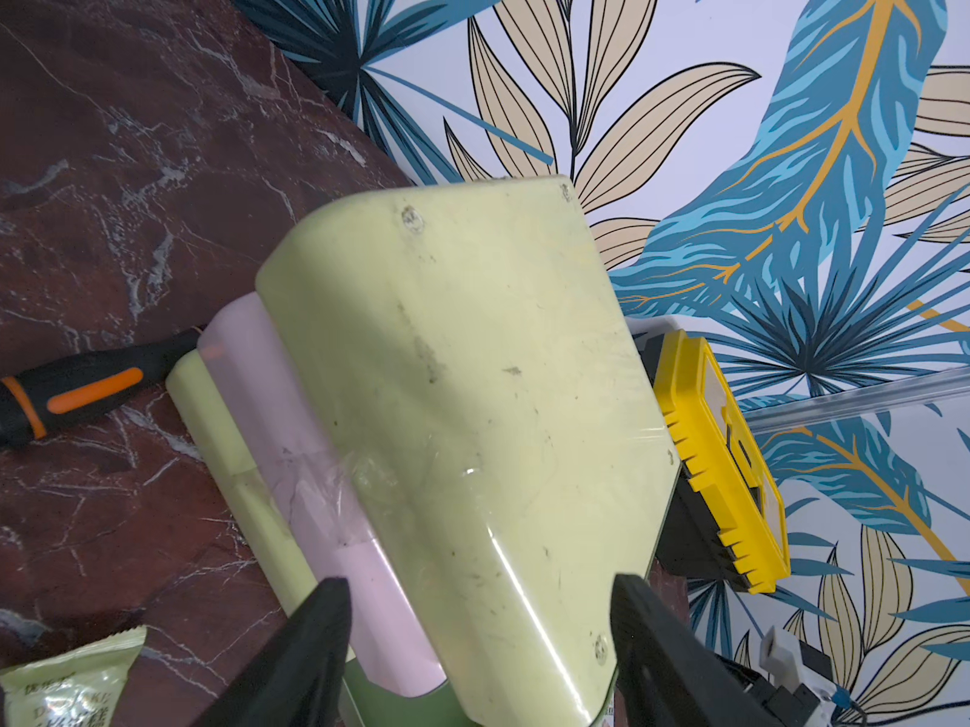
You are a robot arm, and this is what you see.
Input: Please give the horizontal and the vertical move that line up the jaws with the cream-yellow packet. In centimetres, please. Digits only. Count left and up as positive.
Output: 20.3, -13.4
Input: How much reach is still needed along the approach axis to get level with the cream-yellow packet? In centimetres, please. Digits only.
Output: 4.6
